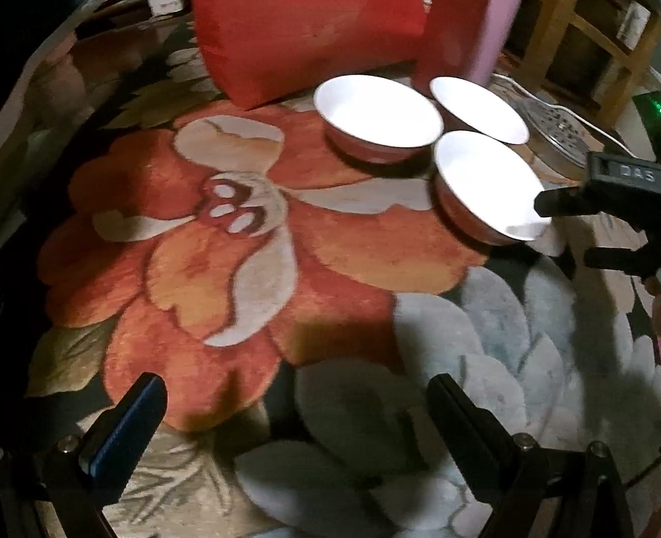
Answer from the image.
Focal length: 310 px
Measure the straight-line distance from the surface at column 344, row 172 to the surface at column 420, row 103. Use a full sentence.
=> The surface at column 420, row 103 lies at a distance from the surface at column 344, row 172 of about 4.0 in.
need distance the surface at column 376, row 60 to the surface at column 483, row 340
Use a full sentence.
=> The distance from the surface at column 376, row 60 to the surface at column 483, row 340 is 12.6 in.
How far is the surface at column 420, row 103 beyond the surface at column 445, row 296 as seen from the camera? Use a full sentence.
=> From the viewpoint, the surface at column 420, row 103 is farther than the surface at column 445, row 296 by approximately 1.4 in.
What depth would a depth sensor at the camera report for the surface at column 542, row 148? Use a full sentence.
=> The camera is separated from the surface at column 542, row 148 by 12.4 in.
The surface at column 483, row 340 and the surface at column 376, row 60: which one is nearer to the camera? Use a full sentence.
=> Checking the surface at column 483, row 340 against the surface at column 376, row 60, the one with less depth is the surface at column 483, row 340.
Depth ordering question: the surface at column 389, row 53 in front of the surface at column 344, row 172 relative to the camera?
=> No
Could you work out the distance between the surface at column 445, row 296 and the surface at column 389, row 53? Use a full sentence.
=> Measured in 3D, the distance from the surface at column 445, row 296 to the surface at column 389, row 53 is 11.5 in.
